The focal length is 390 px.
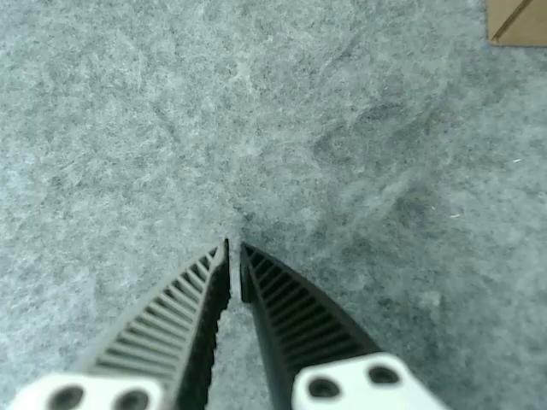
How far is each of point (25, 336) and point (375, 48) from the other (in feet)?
0.610

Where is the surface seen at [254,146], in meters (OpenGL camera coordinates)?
(-0.008, 0.026, -0.160)

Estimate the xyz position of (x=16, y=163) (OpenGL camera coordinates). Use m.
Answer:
(-0.110, 0.019, -0.167)

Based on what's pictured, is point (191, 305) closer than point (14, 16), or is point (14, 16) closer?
point (191, 305)

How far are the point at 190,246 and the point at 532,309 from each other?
0.433 ft

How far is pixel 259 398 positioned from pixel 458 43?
163 mm

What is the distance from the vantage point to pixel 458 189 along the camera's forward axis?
5.98 inches

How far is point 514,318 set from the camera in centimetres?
14.3

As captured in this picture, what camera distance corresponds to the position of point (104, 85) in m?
0.170

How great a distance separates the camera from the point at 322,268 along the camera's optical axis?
0.150 m

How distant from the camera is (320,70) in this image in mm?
164

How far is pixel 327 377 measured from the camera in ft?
0.248

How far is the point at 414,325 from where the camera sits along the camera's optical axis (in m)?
0.144

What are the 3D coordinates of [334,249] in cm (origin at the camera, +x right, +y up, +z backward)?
(2.4, -1.6, -14.9)

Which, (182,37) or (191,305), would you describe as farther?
(182,37)

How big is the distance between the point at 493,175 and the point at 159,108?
139 mm

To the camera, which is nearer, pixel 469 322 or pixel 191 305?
pixel 191 305

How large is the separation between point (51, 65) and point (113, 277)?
0.100 meters

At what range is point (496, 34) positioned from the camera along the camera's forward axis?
0.512 feet

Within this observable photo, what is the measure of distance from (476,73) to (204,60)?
11.4 centimetres

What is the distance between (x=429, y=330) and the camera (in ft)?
0.471
